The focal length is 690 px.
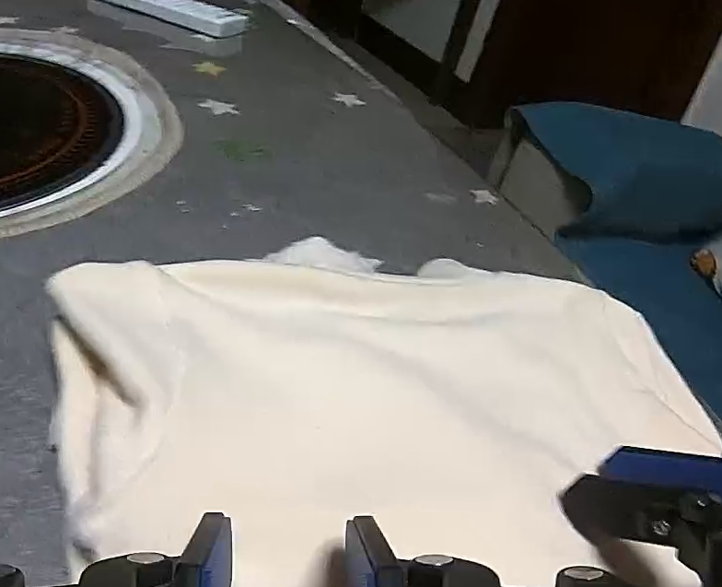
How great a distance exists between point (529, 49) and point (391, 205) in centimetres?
223.7

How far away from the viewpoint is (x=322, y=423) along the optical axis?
0.207 metres

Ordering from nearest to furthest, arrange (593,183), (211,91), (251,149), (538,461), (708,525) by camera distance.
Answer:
(708,525) < (538,461) < (251,149) < (211,91) < (593,183)

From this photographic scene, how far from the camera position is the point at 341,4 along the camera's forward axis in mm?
3104

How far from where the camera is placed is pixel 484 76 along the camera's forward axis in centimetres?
245.9

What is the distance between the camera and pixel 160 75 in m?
0.462

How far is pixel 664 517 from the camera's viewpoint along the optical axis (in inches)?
7.08

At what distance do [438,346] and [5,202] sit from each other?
0.701 ft

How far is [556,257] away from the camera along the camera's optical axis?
1.334ft

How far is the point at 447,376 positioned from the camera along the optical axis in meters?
0.246

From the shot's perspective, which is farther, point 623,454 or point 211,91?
point 211,91

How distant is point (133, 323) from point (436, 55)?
2.674 m

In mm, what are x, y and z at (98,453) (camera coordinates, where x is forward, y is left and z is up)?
(176, 73, -44)

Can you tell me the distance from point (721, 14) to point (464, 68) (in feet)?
3.628

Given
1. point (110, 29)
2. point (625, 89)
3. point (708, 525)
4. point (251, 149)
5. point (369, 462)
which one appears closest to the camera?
point (708, 525)

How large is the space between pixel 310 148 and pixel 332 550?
0.297 metres

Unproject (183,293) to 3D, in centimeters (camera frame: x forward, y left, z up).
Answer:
(23.3, 6.2, 0.0)

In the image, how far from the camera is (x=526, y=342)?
0.285 m

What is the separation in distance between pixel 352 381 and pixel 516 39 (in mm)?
2387

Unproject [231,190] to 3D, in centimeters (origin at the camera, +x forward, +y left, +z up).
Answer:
(35.5, 6.7, 5.5)

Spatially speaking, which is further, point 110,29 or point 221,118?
point 110,29

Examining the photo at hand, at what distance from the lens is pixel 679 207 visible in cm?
125.0

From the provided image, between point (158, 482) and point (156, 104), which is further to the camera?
point (156, 104)
